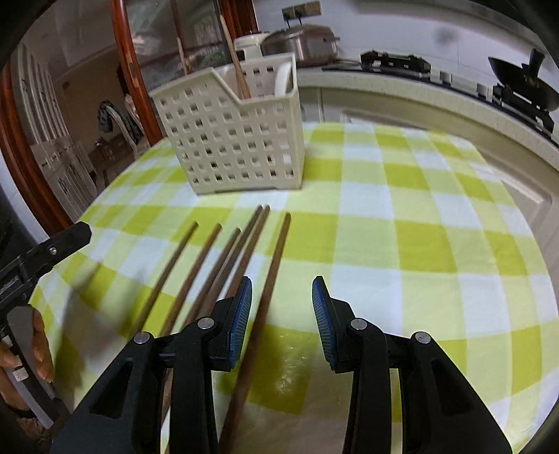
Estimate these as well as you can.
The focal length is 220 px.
* **camera-to-cream perforated utensil holder at [231, 140] distance:** 8 in
* **distance from camera to the kitchen counter at [419, 94]:** 12 in
* **distance the cream perforated utensil holder at [231, 140] to point [346, 205]:** 5 in
